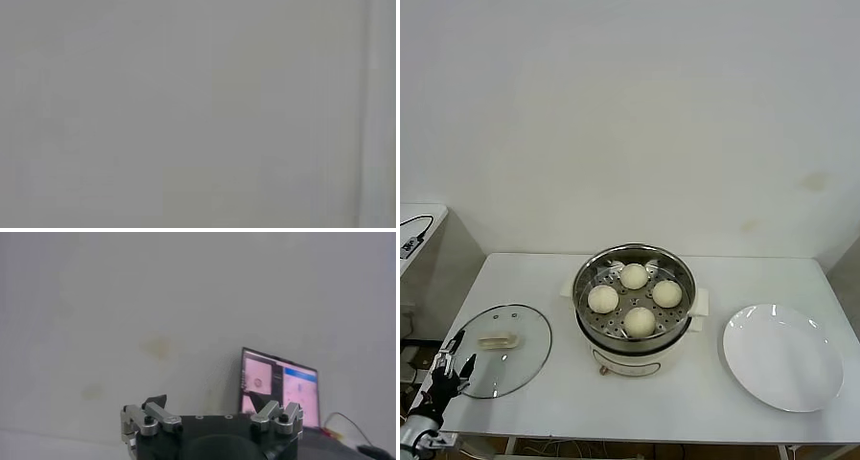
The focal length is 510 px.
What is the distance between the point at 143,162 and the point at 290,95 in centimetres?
19.9

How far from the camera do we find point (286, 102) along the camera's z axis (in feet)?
2.061

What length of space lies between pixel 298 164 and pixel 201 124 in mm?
130

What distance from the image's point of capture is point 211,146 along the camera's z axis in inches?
25.12

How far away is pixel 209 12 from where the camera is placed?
25.18 inches

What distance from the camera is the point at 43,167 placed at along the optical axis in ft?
2.167

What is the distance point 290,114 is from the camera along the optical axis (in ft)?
2.058

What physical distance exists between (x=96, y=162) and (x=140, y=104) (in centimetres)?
8.9

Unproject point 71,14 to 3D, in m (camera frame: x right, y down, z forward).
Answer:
(-0.143, -0.115, 0.657)

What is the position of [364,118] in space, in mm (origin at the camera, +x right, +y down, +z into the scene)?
(205, 4, 603)

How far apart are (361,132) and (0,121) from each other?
435 mm

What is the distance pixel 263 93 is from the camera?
63.2cm

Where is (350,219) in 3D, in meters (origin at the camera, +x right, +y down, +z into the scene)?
(0.194, 0.134, 0.616)

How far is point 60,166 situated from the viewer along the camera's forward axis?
65.8cm

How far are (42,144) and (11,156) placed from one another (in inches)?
1.53

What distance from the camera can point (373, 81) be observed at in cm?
57.0

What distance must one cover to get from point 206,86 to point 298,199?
18.2 cm

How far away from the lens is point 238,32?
2.086 feet
